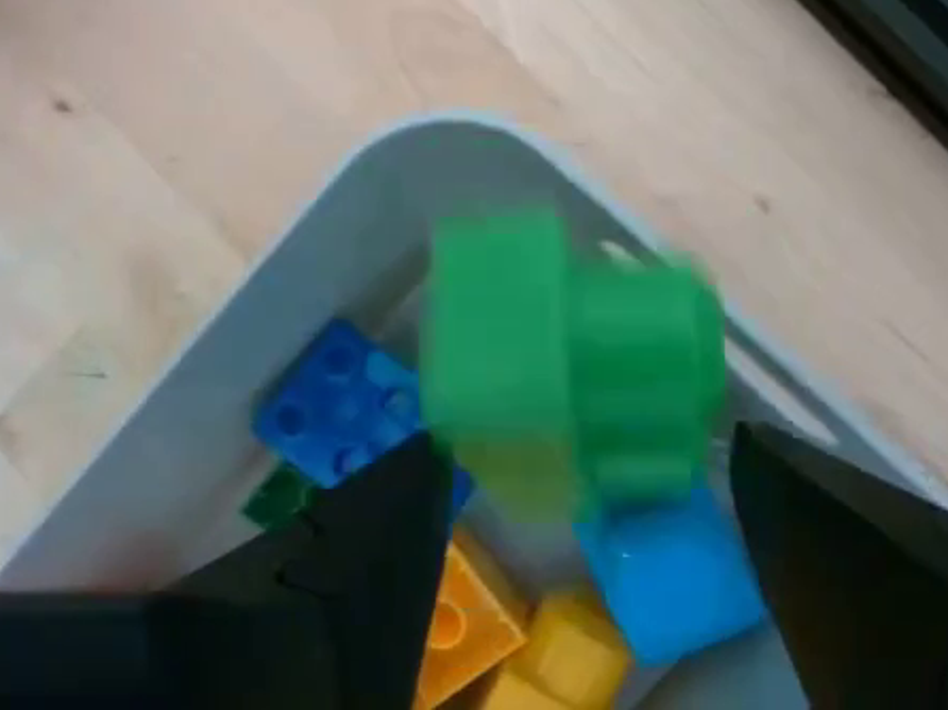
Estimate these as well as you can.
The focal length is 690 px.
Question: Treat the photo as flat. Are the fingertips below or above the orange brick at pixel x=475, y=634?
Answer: In the photo, the fingertips are above the orange brick at pixel x=475, y=634.

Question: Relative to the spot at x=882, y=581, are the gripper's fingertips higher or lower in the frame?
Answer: The gripper's fingertips are higher in the frame.

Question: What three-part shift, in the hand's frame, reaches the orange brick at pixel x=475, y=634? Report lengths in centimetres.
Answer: 2.2 cm left, 7.1 cm down and 3.3 cm forward, gripper frame.

